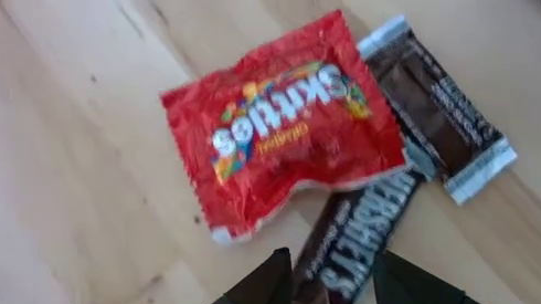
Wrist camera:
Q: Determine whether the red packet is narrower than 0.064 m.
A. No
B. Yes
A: A
